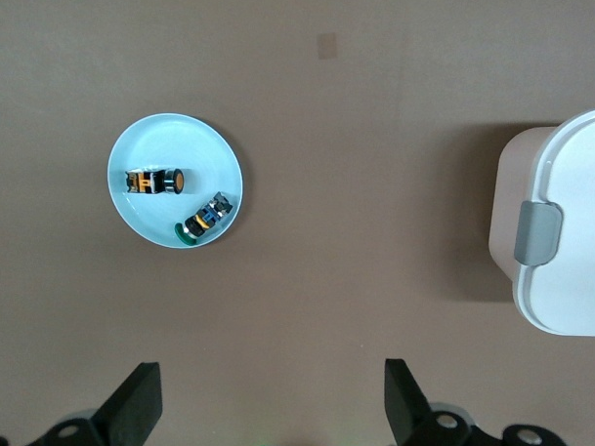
depth to the box @ (559, 241) (inches) = 14.4
point (477, 125) observed depth (inches) = 19.2
the plate @ (141, 216) camera depth (inches) = 21.4
point (96, 358) depth from viewpoint (inches) = 24.4
camera depth of point (164, 15) (inches) = 18.5
